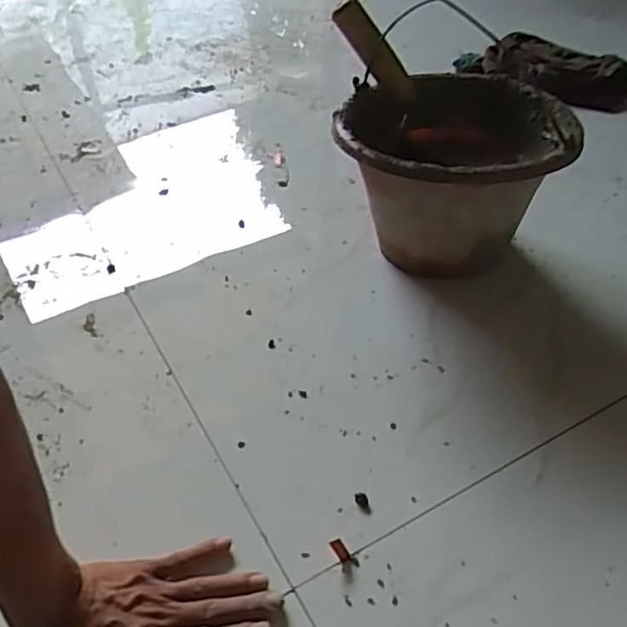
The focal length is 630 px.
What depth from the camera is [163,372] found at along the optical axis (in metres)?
0.635

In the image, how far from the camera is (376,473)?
0.541 m

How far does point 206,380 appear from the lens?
24.69 inches

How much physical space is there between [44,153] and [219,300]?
533 mm

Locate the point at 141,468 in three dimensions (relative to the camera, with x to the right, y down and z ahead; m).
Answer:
(-0.151, 0.136, 0.552)

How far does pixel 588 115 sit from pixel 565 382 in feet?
2.232

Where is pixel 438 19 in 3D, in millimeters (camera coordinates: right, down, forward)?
(252, -594, 1271)

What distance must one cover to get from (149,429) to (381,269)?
0.332 meters

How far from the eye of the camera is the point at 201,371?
2.090 feet

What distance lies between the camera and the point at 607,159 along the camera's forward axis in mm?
950

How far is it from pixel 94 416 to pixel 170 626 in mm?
236

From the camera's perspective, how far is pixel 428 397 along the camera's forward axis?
1.986ft

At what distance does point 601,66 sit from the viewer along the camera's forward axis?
3.698 feet

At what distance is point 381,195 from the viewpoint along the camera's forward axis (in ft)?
2.166

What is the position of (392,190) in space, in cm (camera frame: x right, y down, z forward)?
(8.0, -12.5, 64.0)

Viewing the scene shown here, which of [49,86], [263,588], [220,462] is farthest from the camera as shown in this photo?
[49,86]

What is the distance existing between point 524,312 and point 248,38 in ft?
3.513

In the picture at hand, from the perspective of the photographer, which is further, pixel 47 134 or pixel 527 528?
pixel 47 134

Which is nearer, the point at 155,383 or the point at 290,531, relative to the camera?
the point at 290,531

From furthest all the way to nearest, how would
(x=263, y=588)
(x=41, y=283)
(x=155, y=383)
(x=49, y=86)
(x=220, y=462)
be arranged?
(x=49, y=86) → (x=41, y=283) → (x=155, y=383) → (x=220, y=462) → (x=263, y=588)

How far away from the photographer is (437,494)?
20.53 inches

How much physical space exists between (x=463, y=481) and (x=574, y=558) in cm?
10.0

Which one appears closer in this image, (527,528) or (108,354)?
(527,528)
